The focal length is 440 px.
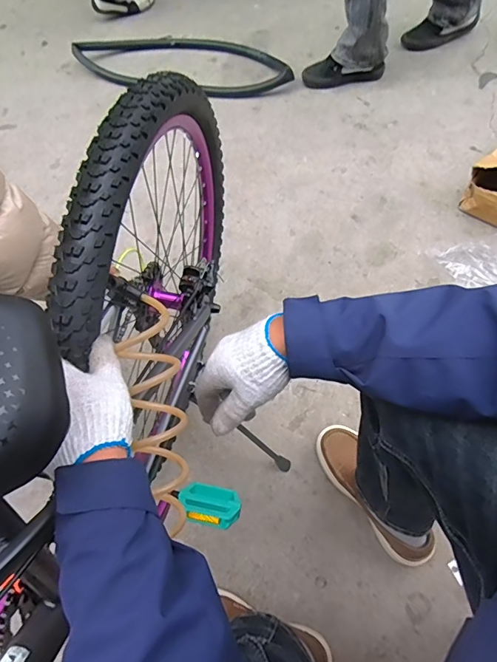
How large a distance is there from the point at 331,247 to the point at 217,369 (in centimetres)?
76.5

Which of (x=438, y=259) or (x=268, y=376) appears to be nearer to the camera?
(x=268, y=376)

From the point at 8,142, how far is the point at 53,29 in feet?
1.903

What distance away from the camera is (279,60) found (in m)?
1.459

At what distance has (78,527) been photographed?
319 mm

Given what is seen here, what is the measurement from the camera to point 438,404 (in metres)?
0.379

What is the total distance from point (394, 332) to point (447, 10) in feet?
4.818

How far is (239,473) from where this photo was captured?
910 millimetres

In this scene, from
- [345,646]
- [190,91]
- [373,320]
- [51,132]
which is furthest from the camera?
[51,132]

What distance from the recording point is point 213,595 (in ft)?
1.052

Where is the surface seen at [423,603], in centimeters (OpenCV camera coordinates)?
(30.4, 47.4, 76.9)

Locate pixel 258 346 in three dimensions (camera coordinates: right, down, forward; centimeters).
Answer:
(1.0, 1.5, 43.4)

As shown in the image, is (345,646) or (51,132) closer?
(345,646)

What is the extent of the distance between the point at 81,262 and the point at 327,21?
64.50 inches

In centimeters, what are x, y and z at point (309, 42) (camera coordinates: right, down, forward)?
(20.9, -99.1, 151.8)

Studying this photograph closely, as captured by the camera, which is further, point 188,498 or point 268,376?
point 188,498

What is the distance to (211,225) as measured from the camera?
942 millimetres

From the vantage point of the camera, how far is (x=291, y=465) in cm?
90.0

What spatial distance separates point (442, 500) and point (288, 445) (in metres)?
0.496

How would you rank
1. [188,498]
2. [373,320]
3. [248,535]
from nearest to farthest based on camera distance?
1. [373,320]
2. [188,498]
3. [248,535]

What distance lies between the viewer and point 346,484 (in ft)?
2.664

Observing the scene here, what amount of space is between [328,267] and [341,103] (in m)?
0.600

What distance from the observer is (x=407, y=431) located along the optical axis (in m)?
0.440
